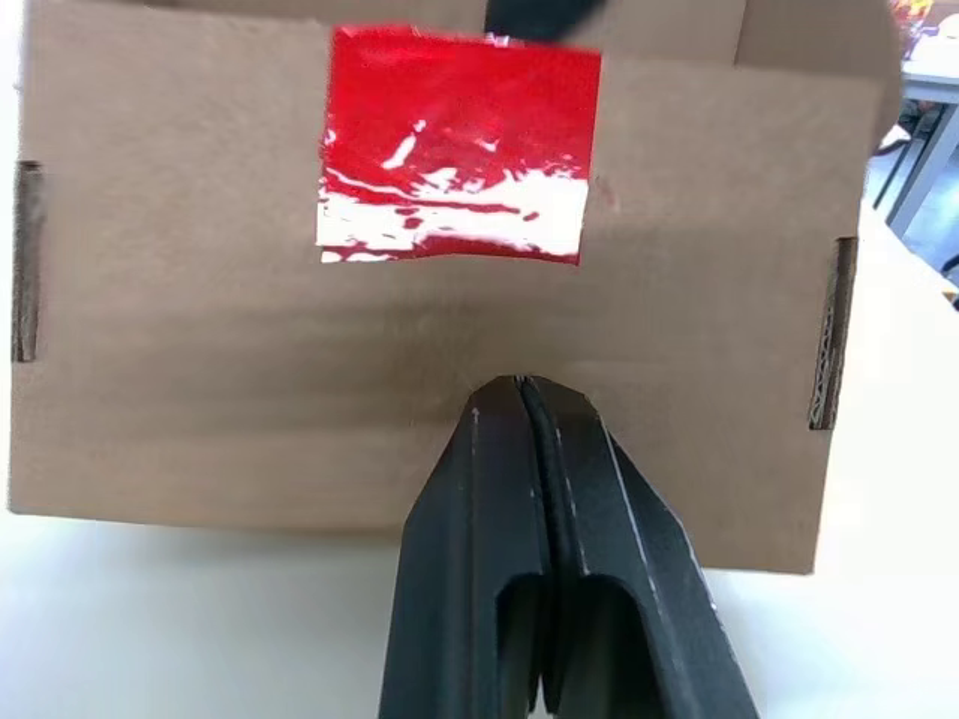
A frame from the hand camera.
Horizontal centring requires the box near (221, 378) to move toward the right.
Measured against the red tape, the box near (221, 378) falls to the left in the image.
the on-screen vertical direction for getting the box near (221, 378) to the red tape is up
